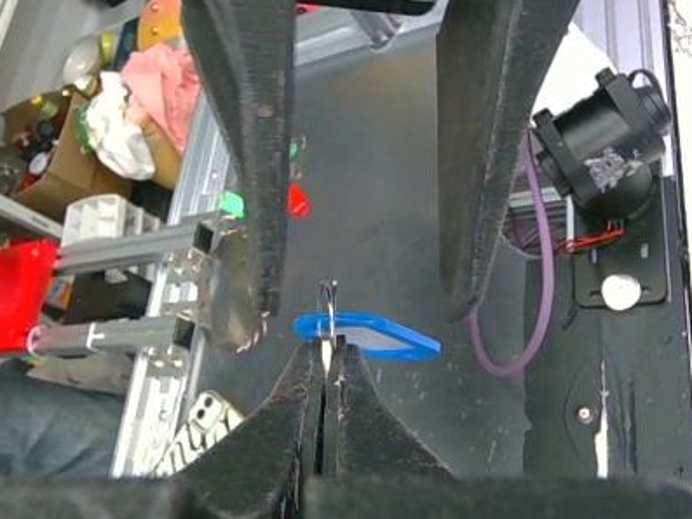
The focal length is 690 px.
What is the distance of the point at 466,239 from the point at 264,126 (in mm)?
42

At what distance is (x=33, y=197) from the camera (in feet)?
6.708

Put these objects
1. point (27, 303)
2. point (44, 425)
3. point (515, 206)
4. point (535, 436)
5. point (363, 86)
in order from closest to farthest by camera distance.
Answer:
1. point (535, 436)
2. point (515, 206)
3. point (363, 86)
4. point (27, 303)
5. point (44, 425)

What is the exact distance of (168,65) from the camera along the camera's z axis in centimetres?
205.2

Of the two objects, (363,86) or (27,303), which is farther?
(27,303)

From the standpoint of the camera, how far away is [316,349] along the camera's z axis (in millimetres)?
140

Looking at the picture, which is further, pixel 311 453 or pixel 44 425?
pixel 44 425

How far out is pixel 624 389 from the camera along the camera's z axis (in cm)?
50.8

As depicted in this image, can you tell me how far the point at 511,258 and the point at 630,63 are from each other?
210mm

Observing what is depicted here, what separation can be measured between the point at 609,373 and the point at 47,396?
89.1 cm

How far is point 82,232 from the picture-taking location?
79.45 inches

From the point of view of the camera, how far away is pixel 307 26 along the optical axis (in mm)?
877

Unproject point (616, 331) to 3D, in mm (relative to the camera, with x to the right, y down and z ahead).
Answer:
(210, 56, 526)

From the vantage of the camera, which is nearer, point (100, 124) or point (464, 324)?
point (464, 324)

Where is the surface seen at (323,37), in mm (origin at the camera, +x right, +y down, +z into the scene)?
(-28, -276, 854)

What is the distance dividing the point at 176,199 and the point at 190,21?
0.763 meters

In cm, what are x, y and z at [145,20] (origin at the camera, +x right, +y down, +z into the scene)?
(-66.2, -79.2, 227.5)

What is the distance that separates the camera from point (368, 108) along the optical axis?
0.768 m

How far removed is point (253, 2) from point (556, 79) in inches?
15.19

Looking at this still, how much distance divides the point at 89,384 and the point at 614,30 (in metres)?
1.091

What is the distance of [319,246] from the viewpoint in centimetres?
72.8

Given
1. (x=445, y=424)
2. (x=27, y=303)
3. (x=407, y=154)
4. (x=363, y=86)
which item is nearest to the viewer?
(x=445, y=424)

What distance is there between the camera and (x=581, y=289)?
0.552 meters
